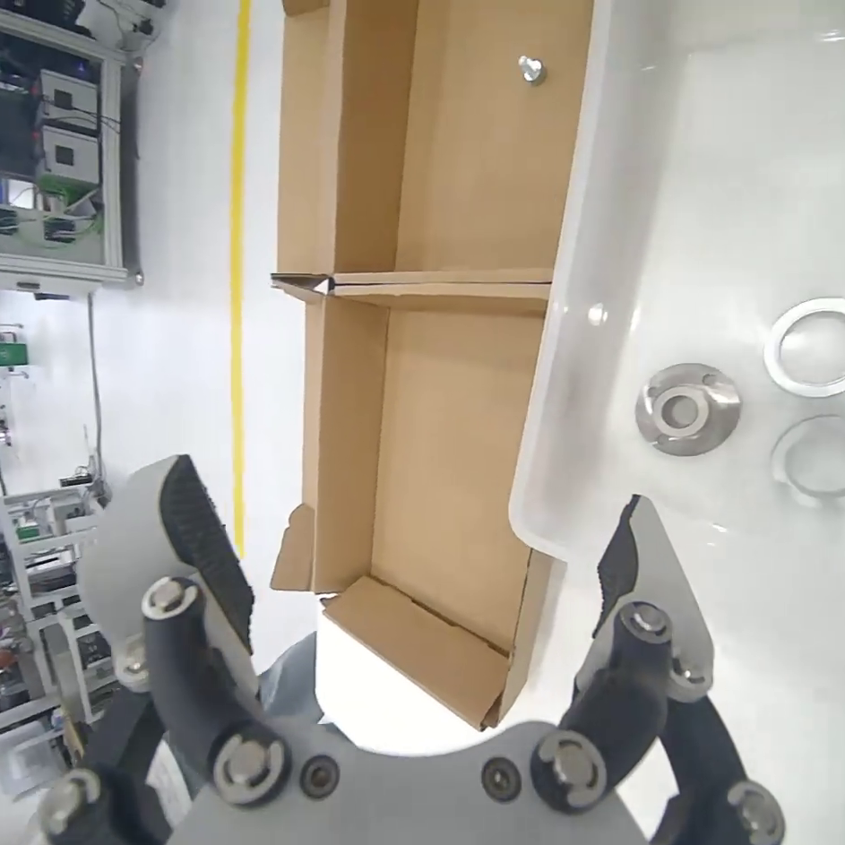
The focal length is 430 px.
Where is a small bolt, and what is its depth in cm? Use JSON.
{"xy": [530, 68], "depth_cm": 27.0}
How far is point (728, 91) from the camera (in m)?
0.214
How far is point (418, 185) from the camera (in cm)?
35.9
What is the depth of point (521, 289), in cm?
24.7
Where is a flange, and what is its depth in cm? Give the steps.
Position in the image: (686, 409)
Edge pixels: (662, 452), (714, 368)
Apparent size = sqrt((714 - 662)^2 + (452 - 368)^2) = 99 px
Real size ≈ 5.6 cm
Depth = focal length * real size / apparent size = 430 * 5.6 / 99 = 24.3 cm
